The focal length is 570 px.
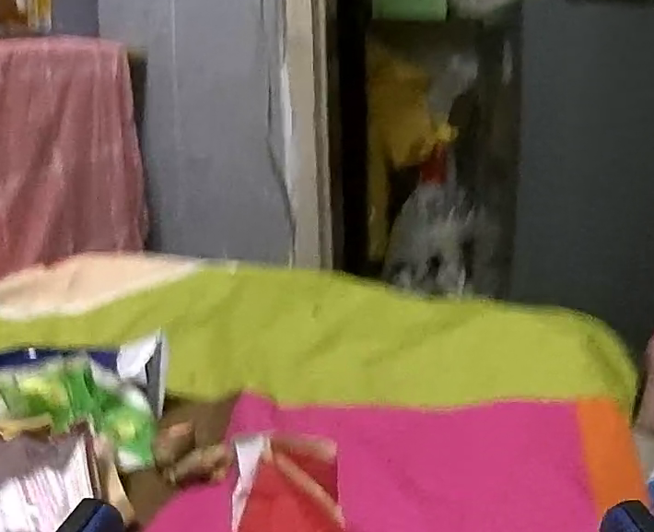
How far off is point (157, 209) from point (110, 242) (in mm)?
174

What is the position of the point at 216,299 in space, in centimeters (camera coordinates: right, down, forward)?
(-8.2, 2.4, 41.7)

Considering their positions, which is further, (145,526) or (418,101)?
(418,101)

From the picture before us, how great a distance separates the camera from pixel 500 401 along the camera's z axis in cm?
25.7

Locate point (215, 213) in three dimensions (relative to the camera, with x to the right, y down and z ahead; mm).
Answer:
(-167, -80, 838)

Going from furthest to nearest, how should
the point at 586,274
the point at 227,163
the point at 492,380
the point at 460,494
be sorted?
the point at 586,274 > the point at 227,163 > the point at 492,380 > the point at 460,494

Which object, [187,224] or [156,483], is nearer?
[156,483]

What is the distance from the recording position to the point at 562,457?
215mm

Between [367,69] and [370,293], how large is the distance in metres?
1.356

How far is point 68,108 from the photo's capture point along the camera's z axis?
589 mm

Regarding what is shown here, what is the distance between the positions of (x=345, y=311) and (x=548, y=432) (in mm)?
182

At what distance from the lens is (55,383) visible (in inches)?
9.19

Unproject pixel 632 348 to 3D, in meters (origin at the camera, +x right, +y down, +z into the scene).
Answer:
(0.692, 0.170, 1.145)

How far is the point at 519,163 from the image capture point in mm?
1085

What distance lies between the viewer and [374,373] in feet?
0.982

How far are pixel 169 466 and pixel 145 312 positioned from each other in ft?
0.605

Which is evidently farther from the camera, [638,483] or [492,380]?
[492,380]

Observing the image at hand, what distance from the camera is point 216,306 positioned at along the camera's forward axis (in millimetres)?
405

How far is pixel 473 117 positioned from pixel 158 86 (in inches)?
41.44

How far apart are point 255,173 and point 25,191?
36.3 centimetres

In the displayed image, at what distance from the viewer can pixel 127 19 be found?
76.3 cm

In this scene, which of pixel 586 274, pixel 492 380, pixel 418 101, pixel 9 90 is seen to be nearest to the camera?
pixel 492 380

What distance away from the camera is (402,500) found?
20.6 cm
